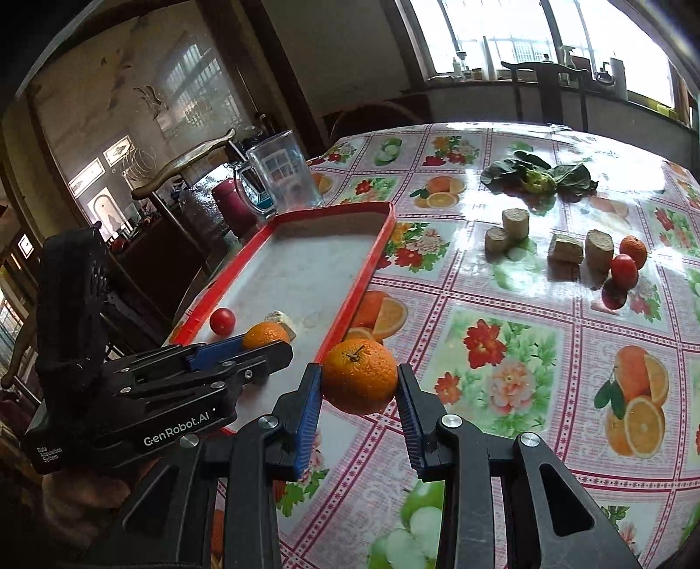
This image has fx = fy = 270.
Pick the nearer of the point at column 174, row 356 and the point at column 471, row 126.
The point at column 174, row 356

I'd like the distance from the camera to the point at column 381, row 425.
0.170 m

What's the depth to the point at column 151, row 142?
1.441 m

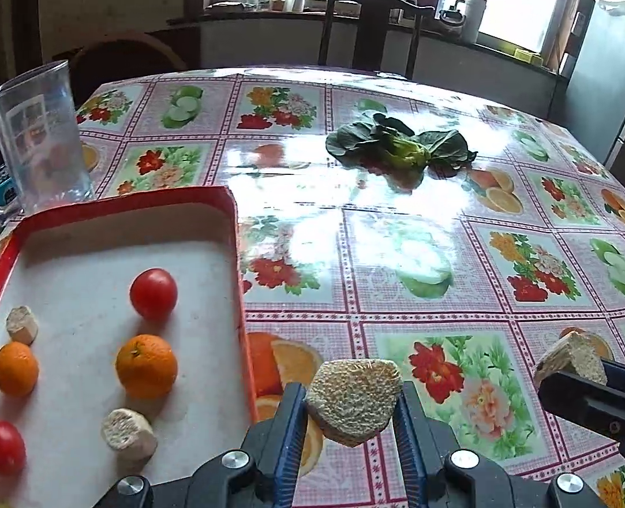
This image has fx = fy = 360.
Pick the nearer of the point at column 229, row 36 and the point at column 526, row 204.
The point at column 526, row 204

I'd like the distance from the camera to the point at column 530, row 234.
0.326 m

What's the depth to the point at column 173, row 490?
0.067 m

